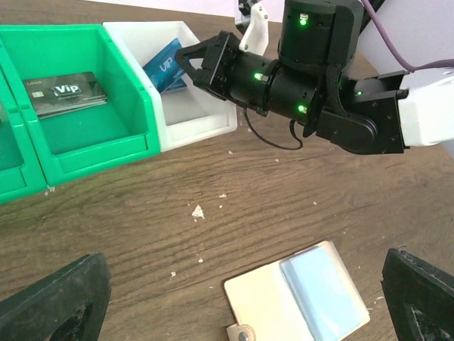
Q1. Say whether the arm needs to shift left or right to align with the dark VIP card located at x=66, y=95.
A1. left

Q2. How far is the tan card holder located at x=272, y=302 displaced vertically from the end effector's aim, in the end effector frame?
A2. 204mm down

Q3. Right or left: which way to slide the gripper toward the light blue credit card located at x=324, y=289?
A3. right

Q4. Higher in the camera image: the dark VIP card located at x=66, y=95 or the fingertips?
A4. the dark VIP card located at x=66, y=95

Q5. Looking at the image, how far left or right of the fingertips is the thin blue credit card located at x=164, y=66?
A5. 111mm left

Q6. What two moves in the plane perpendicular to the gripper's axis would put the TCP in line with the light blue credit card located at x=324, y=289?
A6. 93mm right, then 212mm down

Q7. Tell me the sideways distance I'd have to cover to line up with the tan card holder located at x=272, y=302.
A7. 29mm right

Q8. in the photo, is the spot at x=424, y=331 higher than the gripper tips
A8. no

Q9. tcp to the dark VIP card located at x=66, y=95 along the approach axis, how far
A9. 305mm

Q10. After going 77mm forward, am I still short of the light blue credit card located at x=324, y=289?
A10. yes

